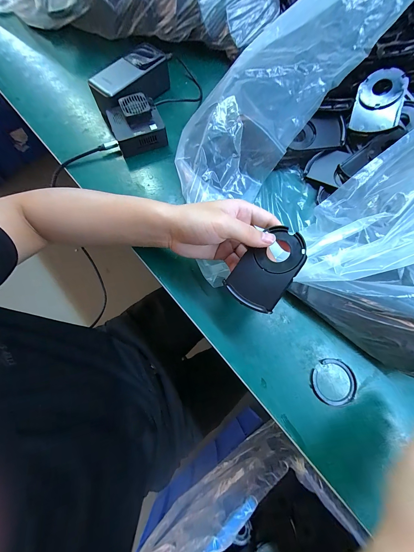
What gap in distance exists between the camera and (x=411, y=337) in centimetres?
23.0

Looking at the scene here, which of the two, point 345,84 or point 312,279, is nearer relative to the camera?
point 312,279

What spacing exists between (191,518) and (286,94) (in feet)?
2.897

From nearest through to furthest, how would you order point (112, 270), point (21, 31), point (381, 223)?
point (381, 223), point (21, 31), point (112, 270)

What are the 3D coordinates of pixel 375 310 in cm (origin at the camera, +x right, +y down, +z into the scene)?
(16.9, 3.4, 24.0)

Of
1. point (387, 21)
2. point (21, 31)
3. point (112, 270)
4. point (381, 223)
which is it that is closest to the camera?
point (381, 223)

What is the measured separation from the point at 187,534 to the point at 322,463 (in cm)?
48.6

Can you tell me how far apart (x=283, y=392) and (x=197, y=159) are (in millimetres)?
319

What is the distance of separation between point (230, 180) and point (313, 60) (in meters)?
0.209

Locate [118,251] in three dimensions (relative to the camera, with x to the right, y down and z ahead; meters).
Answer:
(-0.445, -0.125, 1.204)

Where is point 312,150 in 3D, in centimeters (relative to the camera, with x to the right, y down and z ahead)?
(15.8, -18.8, 35.7)

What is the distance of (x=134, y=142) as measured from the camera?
367 millimetres

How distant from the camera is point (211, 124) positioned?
0.319 metres

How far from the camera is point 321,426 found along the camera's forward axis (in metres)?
0.273

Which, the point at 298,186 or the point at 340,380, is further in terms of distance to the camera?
the point at 298,186

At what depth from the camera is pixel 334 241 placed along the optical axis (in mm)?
268

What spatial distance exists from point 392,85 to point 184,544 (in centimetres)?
90.1

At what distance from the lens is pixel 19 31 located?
45.6 centimetres

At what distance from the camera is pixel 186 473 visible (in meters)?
0.882

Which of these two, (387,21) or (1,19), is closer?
(387,21)

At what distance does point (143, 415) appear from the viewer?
41.9 cm

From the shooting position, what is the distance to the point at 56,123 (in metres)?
0.408

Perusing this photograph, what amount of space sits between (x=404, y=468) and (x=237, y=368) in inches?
6.40
